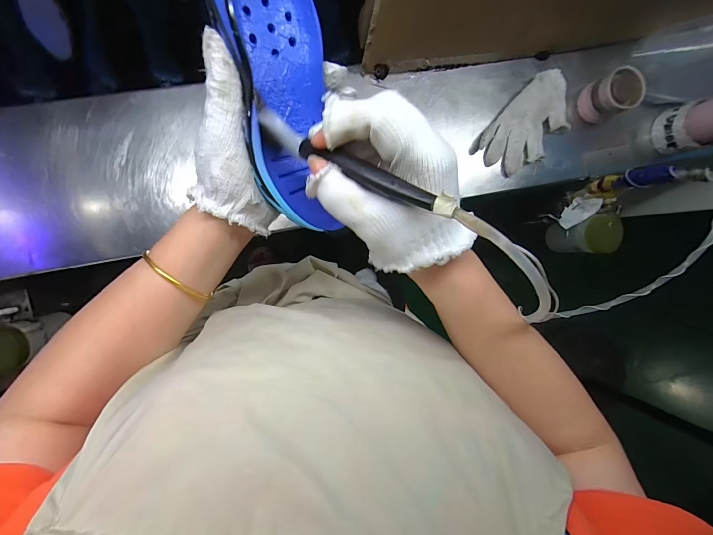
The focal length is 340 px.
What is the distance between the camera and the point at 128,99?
51.3cm

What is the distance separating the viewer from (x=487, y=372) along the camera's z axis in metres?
0.246

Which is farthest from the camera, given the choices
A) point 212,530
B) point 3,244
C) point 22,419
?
point 3,244

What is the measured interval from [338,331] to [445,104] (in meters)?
0.482

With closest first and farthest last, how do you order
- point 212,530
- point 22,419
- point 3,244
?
point 212,530, point 22,419, point 3,244

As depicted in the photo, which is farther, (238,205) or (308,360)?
(238,205)

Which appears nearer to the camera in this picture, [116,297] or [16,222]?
[116,297]

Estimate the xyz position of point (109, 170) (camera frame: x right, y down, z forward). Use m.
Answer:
(-0.367, -0.144, 0.512)

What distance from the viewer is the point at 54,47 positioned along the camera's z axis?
1.739 ft

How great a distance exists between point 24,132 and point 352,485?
0.655 metres

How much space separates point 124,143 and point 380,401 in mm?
547

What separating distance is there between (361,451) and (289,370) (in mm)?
58

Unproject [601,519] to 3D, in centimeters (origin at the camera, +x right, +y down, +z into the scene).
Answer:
(14.2, 14.6, 20.0)

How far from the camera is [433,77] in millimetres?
560

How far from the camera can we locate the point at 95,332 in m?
0.242

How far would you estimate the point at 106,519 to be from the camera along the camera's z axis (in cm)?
13.1

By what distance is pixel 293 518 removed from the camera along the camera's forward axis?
0.444ft

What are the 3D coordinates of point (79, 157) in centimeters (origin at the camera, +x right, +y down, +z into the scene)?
(-40.9, -16.2, 51.0)

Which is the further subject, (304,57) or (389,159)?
(304,57)

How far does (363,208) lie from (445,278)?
0.073m

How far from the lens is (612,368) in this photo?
49.29 inches

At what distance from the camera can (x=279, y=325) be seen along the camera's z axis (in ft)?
0.779

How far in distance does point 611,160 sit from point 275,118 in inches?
25.15
